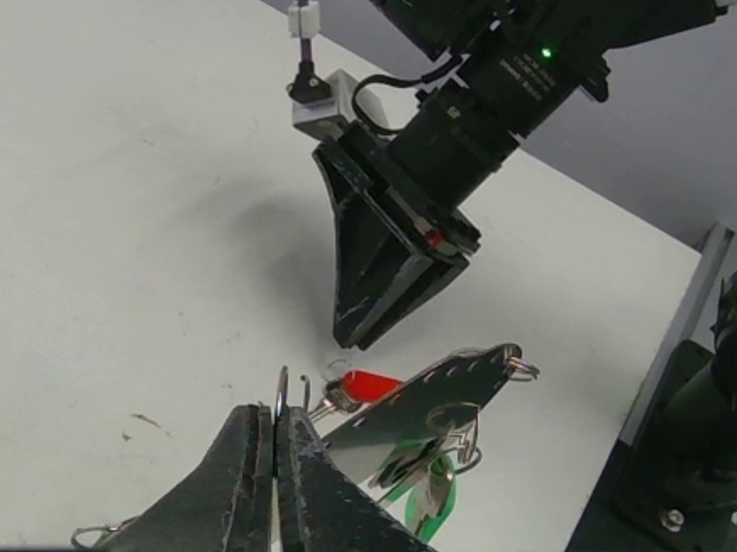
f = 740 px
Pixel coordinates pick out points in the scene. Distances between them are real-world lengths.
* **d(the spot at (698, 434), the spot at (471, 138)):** 24.4 cm
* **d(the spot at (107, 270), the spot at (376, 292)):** 17.7 cm
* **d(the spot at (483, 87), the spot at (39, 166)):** 31.8 cm
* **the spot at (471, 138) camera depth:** 40.9 cm
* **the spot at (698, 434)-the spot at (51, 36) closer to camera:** the spot at (698, 434)
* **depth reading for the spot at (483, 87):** 39.9 cm
